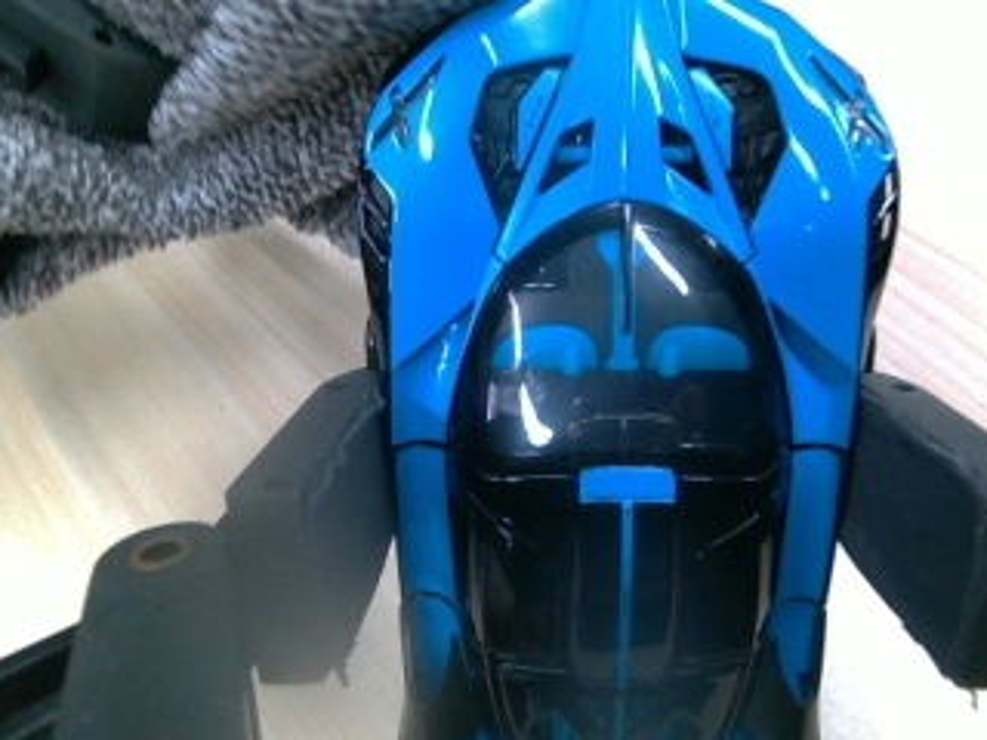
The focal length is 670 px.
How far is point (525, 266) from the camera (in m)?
0.075
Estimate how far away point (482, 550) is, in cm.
7.9
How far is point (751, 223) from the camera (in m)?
0.074
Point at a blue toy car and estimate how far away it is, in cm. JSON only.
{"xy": [630, 171], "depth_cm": 7.1}
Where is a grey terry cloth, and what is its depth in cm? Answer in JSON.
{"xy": [32, 201], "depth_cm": 10.9}
